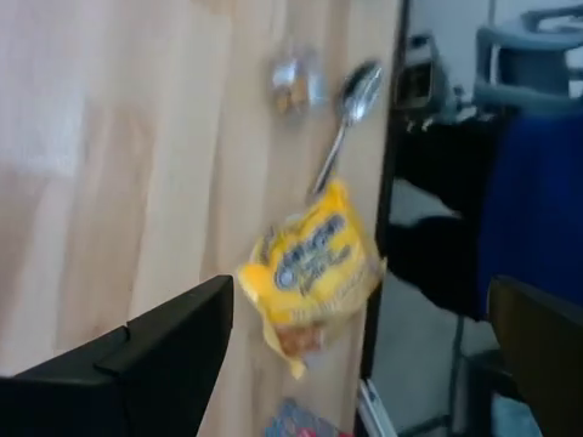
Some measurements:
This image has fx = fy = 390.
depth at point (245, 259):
32 cm
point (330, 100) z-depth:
36 cm
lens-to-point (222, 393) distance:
32 cm
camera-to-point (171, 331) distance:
7 cm
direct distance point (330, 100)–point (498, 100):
107 cm
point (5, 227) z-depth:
23 cm
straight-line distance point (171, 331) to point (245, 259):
25 cm
